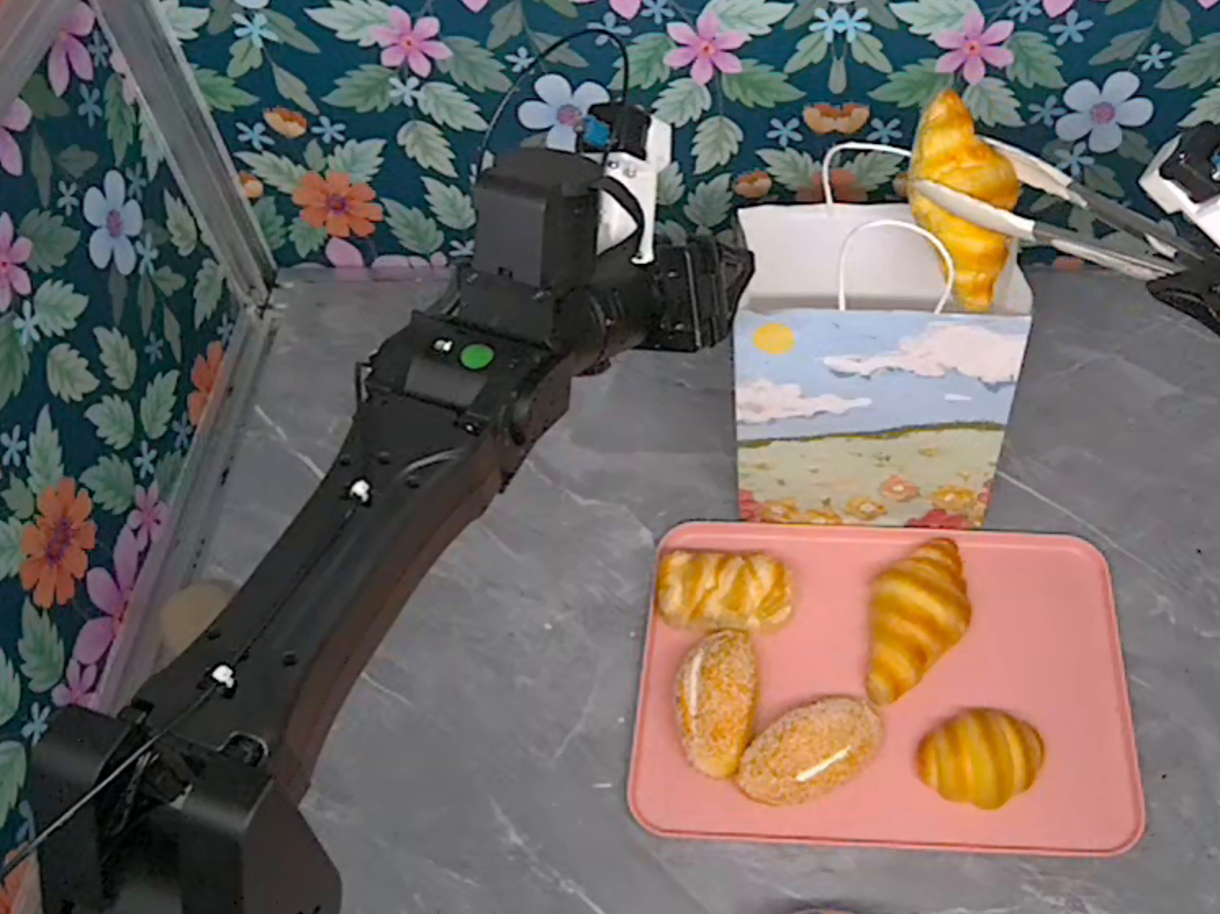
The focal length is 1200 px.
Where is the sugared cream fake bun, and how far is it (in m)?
(804, 752), 0.866 m
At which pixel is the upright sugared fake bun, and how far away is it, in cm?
(718, 667), 90.2 cm
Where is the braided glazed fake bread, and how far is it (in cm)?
(704, 588), 96.0 cm
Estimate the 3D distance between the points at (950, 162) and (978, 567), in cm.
36.6
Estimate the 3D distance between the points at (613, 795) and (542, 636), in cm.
14.7
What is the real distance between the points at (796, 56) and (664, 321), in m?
0.452
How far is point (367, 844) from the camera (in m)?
0.869
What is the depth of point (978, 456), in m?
0.961
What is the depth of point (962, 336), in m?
0.851
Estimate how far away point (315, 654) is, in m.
0.477
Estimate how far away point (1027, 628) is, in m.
0.970
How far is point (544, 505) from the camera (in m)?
1.073
